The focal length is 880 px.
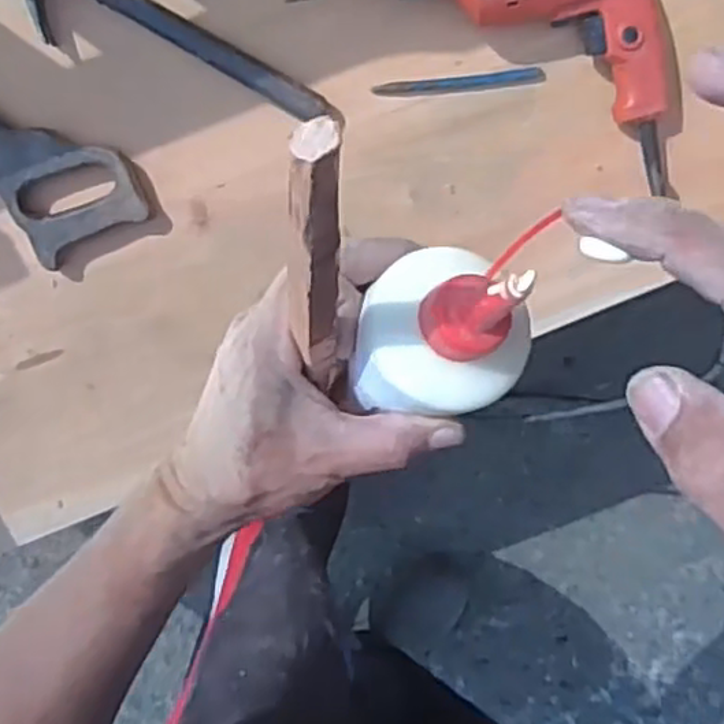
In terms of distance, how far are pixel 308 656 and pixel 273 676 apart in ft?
0.16

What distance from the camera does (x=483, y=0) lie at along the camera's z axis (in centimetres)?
70.4

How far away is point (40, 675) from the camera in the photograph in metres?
0.39

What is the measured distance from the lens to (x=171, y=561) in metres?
0.39

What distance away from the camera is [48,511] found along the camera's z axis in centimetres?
84.4

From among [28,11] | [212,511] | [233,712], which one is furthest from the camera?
[28,11]

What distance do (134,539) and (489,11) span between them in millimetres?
530

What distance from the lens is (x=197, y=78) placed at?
0.75 meters

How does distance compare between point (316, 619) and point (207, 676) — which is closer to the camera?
point (207, 676)

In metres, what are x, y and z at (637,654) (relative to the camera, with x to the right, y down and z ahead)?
(0.424, 0.451, 1.483)

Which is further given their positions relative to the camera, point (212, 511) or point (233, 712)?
point (233, 712)

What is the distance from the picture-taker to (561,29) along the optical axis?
2.487ft

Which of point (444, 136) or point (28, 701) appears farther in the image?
point (444, 136)

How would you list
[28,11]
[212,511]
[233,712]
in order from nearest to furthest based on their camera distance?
[212,511] < [233,712] < [28,11]

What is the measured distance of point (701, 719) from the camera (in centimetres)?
151.4

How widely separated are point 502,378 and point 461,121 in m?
0.49

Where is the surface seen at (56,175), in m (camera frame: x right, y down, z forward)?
(-0.276, -0.168, 0.764)

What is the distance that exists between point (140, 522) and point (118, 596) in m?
0.03

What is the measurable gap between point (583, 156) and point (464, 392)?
51.7 centimetres

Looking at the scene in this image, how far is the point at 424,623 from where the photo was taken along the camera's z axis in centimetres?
141.8

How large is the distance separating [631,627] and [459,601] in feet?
0.90

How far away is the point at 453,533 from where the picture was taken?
1406mm

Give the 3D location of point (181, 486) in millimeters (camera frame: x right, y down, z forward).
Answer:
(-78, 52, 379)
